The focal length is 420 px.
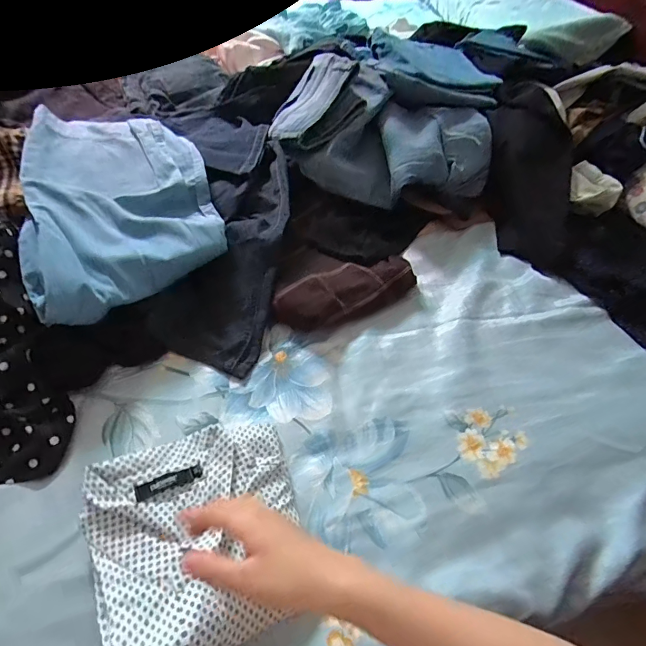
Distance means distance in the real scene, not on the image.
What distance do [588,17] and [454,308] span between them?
1.059m

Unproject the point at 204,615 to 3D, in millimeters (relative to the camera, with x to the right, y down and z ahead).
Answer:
(-102, 252, 361)

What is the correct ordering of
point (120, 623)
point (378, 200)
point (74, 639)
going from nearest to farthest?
point (120, 623) < point (74, 639) < point (378, 200)

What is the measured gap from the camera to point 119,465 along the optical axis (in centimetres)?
43.7

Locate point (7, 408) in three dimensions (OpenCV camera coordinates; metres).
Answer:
(-0.351, 0.095, 0.467)

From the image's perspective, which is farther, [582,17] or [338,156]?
[582,17]

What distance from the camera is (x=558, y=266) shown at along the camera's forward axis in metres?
0.744

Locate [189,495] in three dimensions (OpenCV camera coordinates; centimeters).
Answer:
(-13.9, 18.0, 43.7)

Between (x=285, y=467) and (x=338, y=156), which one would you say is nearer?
(x=285, y=467)

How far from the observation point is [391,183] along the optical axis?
2.429 ft

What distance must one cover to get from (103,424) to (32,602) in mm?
176

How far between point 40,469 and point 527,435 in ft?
1.881

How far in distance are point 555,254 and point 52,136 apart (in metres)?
0.863

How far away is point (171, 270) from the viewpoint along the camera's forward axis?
57.0 centimetres

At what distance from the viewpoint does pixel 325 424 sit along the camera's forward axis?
529mm

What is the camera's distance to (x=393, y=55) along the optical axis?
845 mm

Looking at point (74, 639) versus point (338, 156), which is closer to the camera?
point (74, 639)

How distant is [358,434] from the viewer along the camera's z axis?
1.717 feet

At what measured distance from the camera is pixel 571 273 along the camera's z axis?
2.383 ft

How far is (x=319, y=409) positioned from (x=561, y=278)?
0.509m

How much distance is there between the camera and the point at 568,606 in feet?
1.448

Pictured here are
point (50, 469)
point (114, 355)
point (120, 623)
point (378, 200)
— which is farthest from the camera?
point (378, 200)

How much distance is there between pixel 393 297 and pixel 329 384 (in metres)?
0.179
